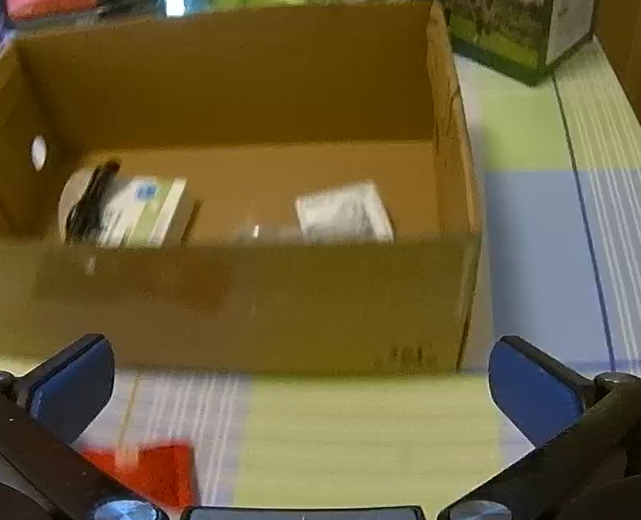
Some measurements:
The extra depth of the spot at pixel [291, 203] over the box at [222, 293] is 16.2 centimeters.
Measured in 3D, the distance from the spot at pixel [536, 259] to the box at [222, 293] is 22.5 centimeters.
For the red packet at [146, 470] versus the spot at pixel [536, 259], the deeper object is the spot at pixel [536, 259].
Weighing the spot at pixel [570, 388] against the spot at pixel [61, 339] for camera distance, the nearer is the spot at pixel [570, 388].
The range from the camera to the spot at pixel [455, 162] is 31.1 centimeters.
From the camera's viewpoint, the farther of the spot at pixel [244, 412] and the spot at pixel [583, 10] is the spot at pixel [583, 10].
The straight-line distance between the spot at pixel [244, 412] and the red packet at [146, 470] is 7.0 centimeters.
